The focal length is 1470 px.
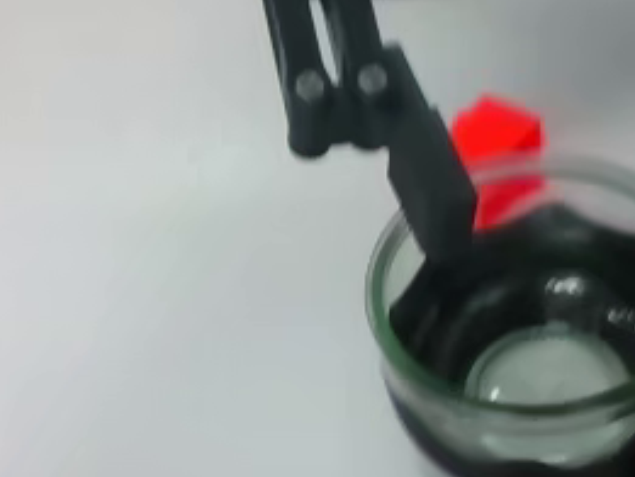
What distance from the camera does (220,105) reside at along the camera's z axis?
0.446 m

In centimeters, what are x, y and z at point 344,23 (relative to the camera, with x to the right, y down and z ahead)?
(0.6, -4.4, 30.4)

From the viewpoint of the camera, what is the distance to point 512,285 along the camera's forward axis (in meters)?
0.362

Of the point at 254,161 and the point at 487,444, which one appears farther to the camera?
the point at 254,161

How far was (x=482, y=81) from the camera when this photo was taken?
17.09 inches

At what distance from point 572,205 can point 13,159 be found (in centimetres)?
17.8

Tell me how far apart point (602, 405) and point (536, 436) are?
16 millimetres

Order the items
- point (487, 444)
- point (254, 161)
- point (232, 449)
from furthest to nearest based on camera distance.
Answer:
point (254, 161), point (232, 449), point (487, 444)

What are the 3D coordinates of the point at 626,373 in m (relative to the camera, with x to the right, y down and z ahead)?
(0.076, 0.033, 0.356)

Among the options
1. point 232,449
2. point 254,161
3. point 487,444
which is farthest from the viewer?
point 254,161

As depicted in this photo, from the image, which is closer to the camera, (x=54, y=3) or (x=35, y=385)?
(x=35, y=385)

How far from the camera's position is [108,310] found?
0.401m

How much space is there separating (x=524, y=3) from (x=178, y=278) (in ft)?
0.460

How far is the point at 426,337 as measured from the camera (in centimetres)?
35.2

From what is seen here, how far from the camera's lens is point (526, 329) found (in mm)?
367

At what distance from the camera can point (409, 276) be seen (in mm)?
345

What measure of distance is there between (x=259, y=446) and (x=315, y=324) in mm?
39

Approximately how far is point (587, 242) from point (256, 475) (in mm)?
98

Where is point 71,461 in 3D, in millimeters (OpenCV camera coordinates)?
(-61, 55, 370)

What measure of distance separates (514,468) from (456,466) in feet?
0.055

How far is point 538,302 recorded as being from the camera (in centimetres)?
36.4

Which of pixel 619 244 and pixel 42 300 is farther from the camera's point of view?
pixel 42 300

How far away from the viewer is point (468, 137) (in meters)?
0.402
